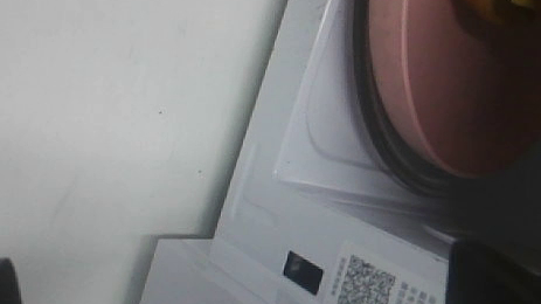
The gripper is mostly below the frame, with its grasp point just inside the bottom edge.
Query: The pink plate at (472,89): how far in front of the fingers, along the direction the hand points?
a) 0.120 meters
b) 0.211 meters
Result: b
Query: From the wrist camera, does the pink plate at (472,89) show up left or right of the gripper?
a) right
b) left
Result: a
